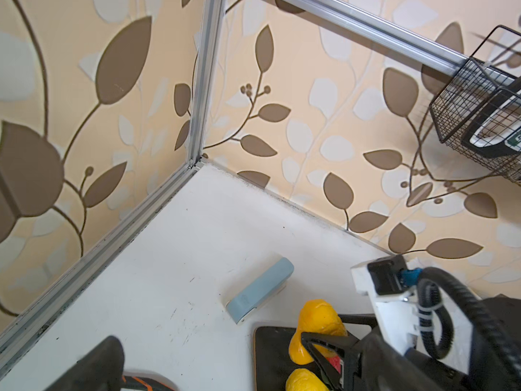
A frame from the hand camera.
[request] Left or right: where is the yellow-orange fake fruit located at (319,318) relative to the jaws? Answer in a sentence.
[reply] The yellow-orange fake fruit located at (319,318) lies to the gripper's right.
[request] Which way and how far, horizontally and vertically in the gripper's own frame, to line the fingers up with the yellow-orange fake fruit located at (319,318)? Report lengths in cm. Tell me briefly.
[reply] The gripper should go 9 centimeters right and 16 centimeters down.
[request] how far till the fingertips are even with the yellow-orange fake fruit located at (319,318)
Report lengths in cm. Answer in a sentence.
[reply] The yellow-orange fake fruit located at (319,318) lies ahead of the gripper tips, along the gripper axis, by 15 centimeters.
